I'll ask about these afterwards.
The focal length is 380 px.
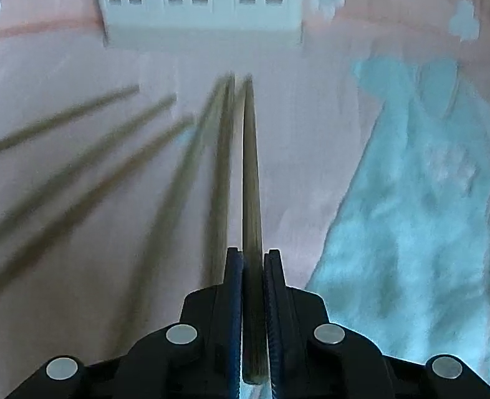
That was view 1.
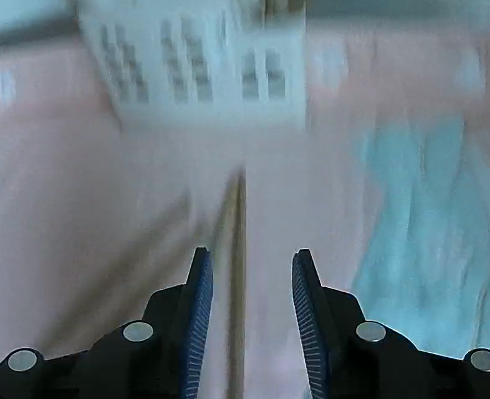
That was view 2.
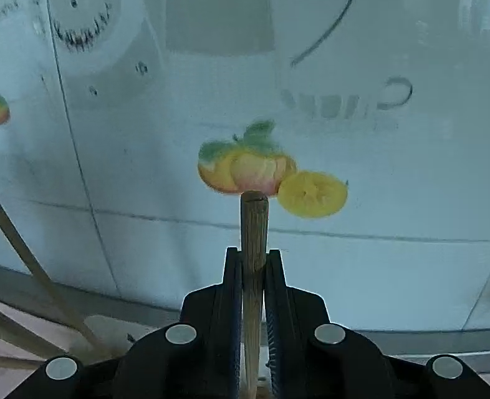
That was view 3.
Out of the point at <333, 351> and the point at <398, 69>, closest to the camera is the point at <333, 351>.
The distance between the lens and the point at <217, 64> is 21 cm.
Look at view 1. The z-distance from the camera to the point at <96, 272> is 18 cm.
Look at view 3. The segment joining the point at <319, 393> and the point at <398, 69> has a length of 18 cm.
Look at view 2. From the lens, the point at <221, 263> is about 26 cm away.
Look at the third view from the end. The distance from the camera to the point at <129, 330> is 16 cm.
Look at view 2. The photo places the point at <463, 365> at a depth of 7 cm.
